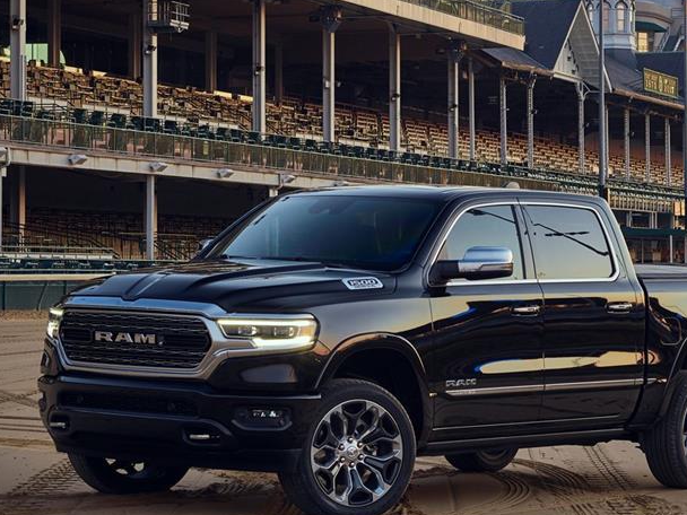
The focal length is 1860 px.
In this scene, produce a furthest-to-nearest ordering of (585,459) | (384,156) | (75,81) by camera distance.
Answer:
1. (384,156)
2. (75,81)
3. (585,459)

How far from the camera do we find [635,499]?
11.6m

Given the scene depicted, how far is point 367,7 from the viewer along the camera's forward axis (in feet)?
201

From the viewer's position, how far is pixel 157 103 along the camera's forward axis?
55.8 meters

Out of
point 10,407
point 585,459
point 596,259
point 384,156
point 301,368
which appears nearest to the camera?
point 301,368

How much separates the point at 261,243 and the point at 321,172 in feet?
146

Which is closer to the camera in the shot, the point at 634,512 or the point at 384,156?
the point at 634,512

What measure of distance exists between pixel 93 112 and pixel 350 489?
38215mm

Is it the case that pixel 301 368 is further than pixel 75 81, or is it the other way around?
pixel 75 81

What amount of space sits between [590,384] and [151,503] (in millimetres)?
2786

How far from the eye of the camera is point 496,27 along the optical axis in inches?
2741

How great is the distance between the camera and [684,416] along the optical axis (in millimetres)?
12057

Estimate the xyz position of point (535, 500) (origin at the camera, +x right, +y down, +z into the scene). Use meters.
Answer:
(1.17, 1.48, 11.35)

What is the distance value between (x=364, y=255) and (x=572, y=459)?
4009 millimetres

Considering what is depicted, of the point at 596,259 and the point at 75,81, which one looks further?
the point at 75,81

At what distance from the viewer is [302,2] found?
6194cm

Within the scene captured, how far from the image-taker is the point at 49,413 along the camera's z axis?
1041 cm

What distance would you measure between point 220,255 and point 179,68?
57.4 m

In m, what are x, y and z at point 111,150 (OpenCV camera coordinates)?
(-5.85, -2.70, 47.20)

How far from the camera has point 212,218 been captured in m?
62.0

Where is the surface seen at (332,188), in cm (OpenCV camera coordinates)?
(-7, -45, 1211)

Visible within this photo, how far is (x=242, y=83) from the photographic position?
75.6m

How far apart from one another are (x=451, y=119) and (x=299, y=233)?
57.2 m
